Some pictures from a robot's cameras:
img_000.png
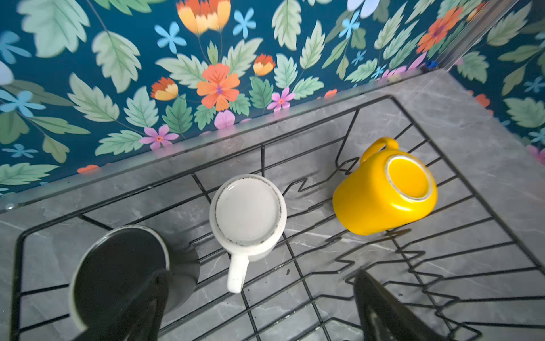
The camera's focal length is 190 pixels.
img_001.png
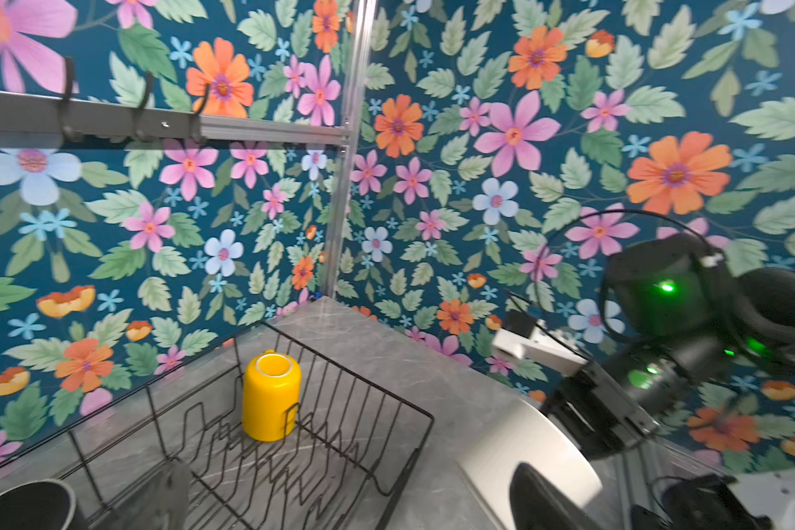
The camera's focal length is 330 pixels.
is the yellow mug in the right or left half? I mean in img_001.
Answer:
left
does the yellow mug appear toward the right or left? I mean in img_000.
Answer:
right
